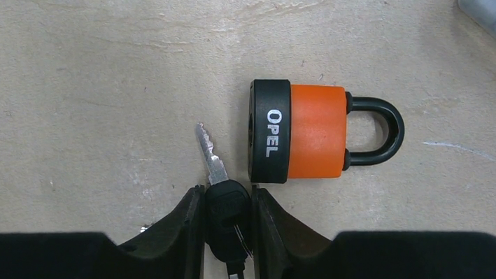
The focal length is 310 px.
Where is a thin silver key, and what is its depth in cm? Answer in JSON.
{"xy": [215, 165], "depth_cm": 15.1}
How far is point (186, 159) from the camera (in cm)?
15.5
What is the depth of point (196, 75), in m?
0.151
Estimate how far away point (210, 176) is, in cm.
15.1
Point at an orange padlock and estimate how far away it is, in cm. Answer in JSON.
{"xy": [297, 149], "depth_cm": 13.0}
